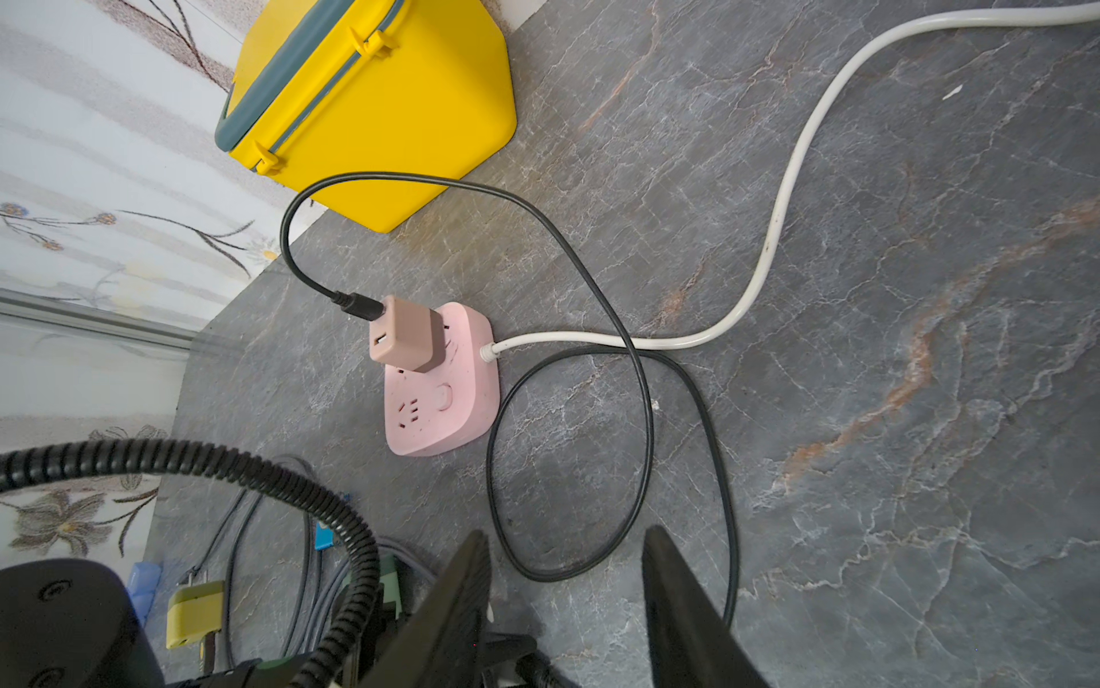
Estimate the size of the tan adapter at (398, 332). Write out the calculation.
Actual span ~ 5.2 cm
Edge pixels: (370, 323), (444, 348)
Apparent span = sqrt((444 - 370)**2 + (348 - 323)**2) = 78 px
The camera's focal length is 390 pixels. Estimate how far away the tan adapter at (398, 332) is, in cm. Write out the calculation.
Distance = focal length * actual span / apparent span = 390 * 5.2 / 78 = 26.0 cm
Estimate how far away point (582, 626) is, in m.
0.212
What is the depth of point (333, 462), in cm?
38.5
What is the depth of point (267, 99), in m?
0.293
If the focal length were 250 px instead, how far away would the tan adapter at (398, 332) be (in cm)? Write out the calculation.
Distance = focal length * actual span / apparent span = 250 * 5.2 / 78 = 16.7 cm
